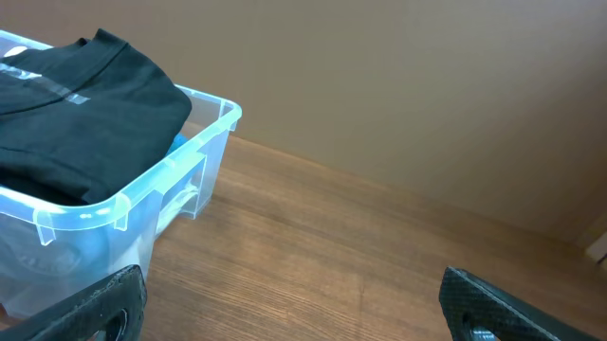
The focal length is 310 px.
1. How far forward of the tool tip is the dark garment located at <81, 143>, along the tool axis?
About 147 millimetres
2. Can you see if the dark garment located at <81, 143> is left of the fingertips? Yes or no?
Yes
